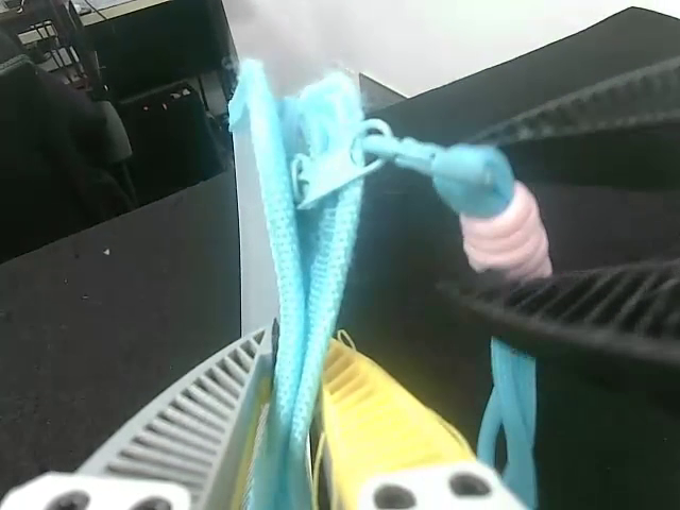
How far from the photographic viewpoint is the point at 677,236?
309 mm

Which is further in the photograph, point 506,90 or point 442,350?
point 506,90

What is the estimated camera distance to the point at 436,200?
0.37 meters

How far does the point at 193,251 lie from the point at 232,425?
0.31 meters

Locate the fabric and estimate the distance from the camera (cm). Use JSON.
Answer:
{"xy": [308, 266], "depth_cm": 10.8}

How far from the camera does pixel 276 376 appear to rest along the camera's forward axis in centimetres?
10.8

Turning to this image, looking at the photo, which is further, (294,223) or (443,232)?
(443,232)

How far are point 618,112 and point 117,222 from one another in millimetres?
406

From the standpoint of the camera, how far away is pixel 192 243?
0.39 meters

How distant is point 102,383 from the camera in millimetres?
314

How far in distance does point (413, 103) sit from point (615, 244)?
0.23m

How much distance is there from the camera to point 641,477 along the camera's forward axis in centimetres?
22.3

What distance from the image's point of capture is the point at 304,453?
0.10 m

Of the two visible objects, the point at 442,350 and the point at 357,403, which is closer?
the point at 357,403

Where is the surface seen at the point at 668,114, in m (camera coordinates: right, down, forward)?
(0.071, -0.028, 0.100)

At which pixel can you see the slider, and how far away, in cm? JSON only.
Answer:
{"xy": [328, 171], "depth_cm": 10.2}

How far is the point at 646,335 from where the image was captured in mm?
77

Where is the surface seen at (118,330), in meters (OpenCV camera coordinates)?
(-0.148, 0.058, 0.342)
